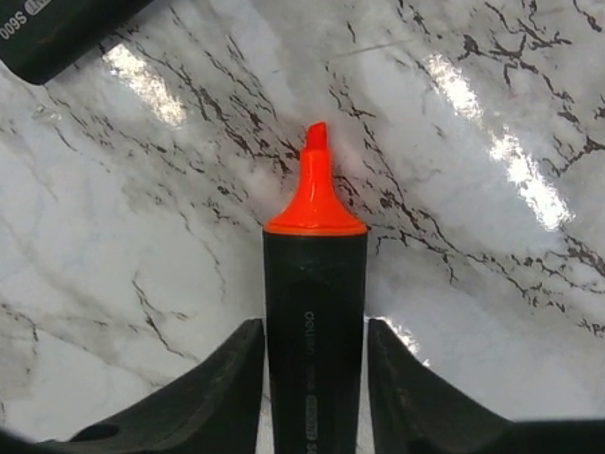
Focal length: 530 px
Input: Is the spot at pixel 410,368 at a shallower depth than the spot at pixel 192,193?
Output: yes
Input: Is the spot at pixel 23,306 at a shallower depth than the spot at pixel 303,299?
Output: no
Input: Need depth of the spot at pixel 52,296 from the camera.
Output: 16.4 centimetres or so.
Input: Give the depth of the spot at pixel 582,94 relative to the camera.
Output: Somewhere near 13.0 centimetres.
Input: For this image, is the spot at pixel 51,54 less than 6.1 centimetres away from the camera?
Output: no
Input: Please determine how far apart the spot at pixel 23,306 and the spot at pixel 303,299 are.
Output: The distance is about 9.4 centimetres.
